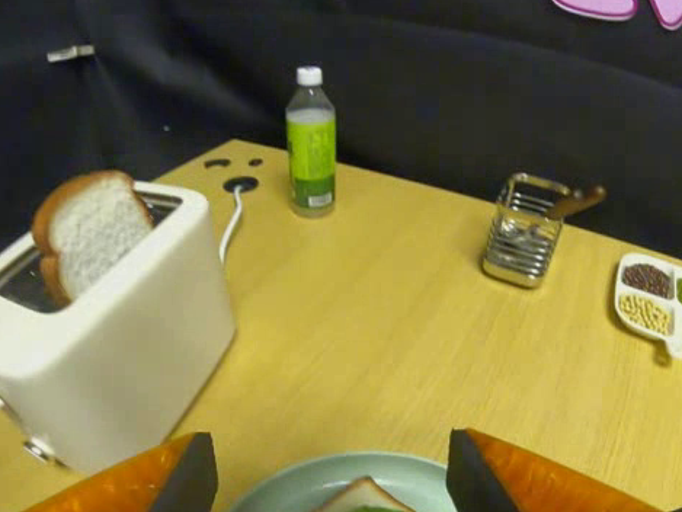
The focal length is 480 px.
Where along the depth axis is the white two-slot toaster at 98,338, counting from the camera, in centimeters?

24.9

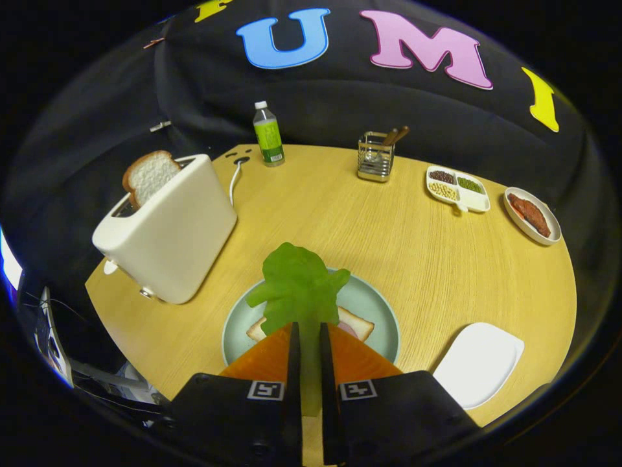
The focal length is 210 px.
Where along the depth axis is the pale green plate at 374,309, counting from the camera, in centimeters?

22.9

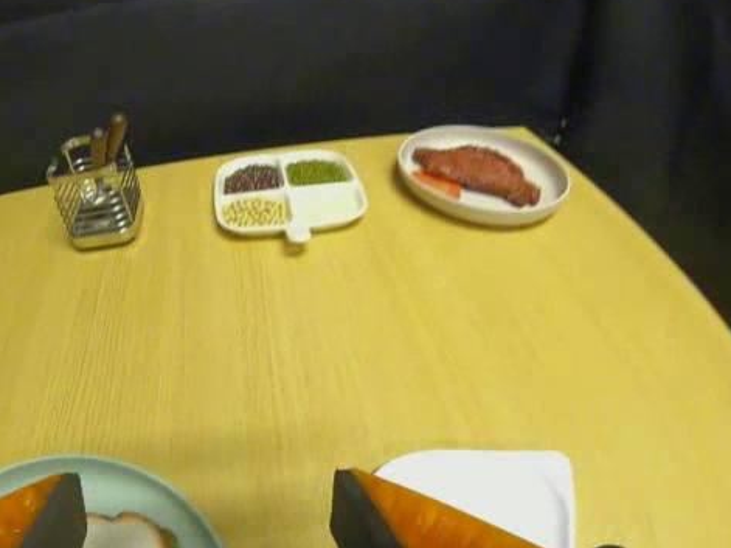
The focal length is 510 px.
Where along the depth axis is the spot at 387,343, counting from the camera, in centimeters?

39.1

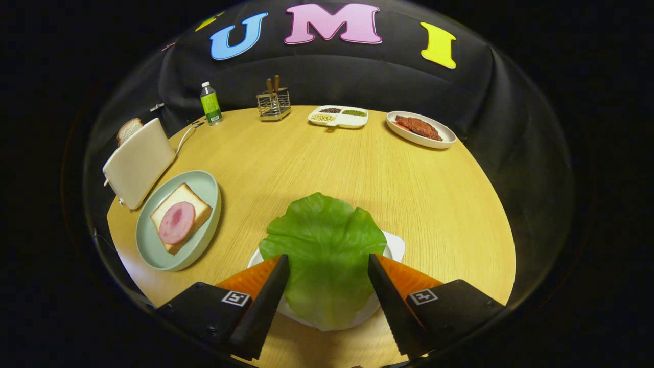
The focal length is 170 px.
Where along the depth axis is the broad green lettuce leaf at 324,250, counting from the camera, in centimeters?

14.7

